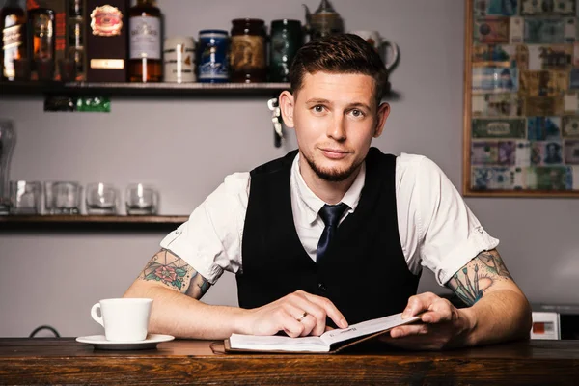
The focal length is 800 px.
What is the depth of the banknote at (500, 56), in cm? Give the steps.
Endpoints: (471, 56), (529, 56)
Actual size ≈ 22.7 cm
Size in pixels = 529 − 471 = 58 px
Distance = focal length × actual size ÷ size in pixels = 800 × 22.7 ÷ 58 = 313.1 cm
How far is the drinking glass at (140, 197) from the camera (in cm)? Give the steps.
Endpoints: (125, 199), (159, 199)
Actual size ≈ 12.8 cm
Size in pixels = 159 − 125 = 34 px
Distance = focal length × actual size ÷ size in pixels = 800 × 12.8 ÷ 34 = 301.2 cm
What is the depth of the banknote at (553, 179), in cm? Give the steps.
Endpoints: (526, 179), (573, 178)
Actual size ≈ 18.1 cm
Size in pixels = √((573 − 526)² + (179 − 178)²) = 47 px
Distance = focal length × actual size ÷ size in pixels = 800 × 18.1 ÷ 47 = 308.1 cm
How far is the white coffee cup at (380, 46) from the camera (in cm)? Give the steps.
Endpoints: (354, 30), (391, 71)
Actual size ≈ 20.5 cm
Size in pixels = √((391 − 354)² + (71 − 30)²) = 55 px
Distance = focal length × actual size ÷ size in pixels = 800 × 20.5 ÷ 55 = 298.2 cm
